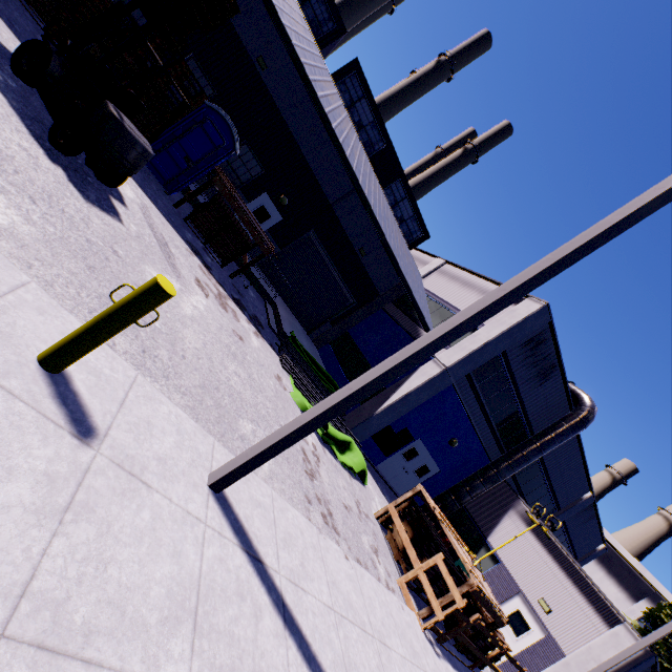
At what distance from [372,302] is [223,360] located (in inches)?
569

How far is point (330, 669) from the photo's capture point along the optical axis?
12.4ft

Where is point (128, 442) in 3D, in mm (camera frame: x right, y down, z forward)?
(-1905, 979, 3086)

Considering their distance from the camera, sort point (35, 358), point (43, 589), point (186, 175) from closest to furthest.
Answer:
1. point (43, 589)
2. point (35, 358)
3. point (186, 175)

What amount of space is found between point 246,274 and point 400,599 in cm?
1268

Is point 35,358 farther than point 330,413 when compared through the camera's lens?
No

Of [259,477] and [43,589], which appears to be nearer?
[43,589]

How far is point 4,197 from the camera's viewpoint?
12.3 ft

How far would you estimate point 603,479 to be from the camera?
168 ft

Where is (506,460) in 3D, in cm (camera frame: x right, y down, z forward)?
(860, 627, 1694)

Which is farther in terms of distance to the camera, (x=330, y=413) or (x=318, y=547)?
(x=318, y=547)

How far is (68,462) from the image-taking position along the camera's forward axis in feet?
8.08

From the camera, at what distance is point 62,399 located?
2727 mm

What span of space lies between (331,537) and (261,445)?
150 inches

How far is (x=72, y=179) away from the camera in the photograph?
5.52 metres

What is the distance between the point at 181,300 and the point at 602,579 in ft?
181

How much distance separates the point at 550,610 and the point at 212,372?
16.3 m

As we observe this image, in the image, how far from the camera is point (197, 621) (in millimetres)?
2652

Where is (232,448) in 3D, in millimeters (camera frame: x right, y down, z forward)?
(-1550, 1691, 5035)

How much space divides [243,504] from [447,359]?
1204 cm

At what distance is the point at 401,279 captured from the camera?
1352 centimetres

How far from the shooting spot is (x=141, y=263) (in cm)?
598

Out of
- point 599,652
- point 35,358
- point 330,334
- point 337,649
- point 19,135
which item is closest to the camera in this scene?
point 35,358
